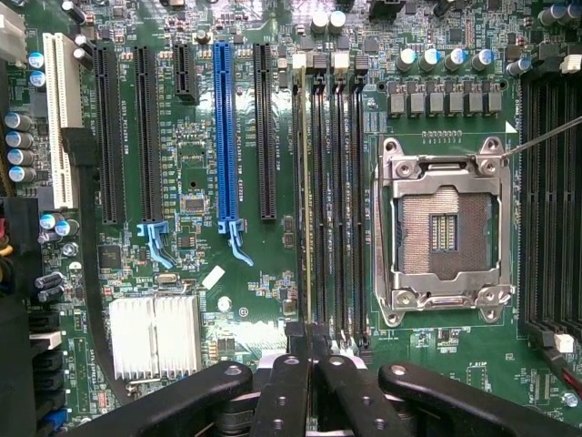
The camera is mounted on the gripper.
### Tell me how far into the scene the point at (580, 206) sits, measured from the camera. Give it in millimetres. Leave out the unit.
195

### Please give distance of the motherboard at (249, 304) from the point at (282, 99). Give it in millimetres. Leave out the unit.
113

### Give me the range from the camera to the ram at (306, 208). Give it in millimetres. Leave out the unit.
191

### Out of the point at (263, 408) and the point at (247, 49), which is closer in?
point at (263, 408)

### Does the motherboard at (249, 304) sit beyond the 400 mm mark from the camera? Write 1 for yes and 0 for no.
0

### How far is the empty processor socket at (442, 233) from me, looking through this camera? Give it in millimetres. Leave out the unit.
196

